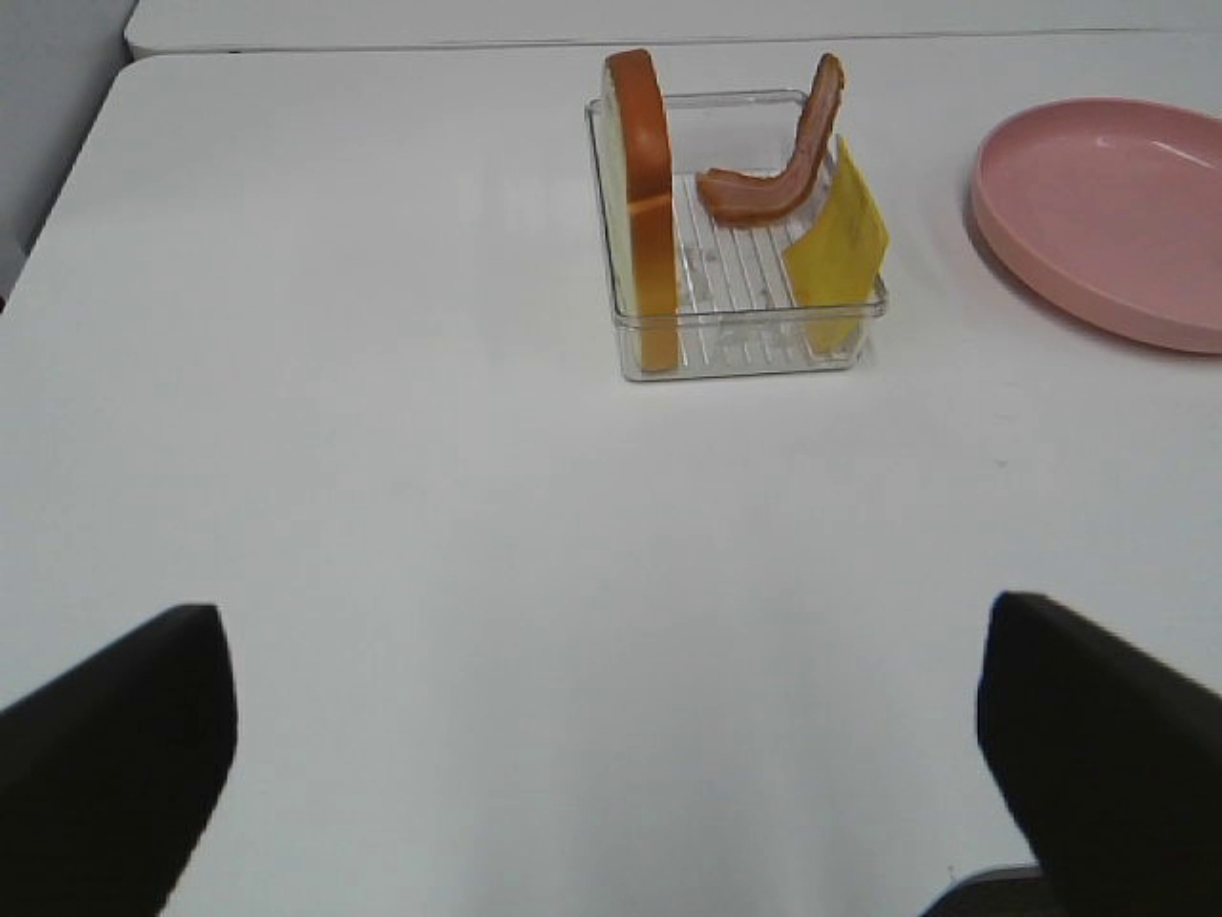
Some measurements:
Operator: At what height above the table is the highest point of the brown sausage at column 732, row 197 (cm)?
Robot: around 8.3 centimeters
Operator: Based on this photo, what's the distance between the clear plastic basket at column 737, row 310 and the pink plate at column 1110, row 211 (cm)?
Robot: around 24.2 centimeters
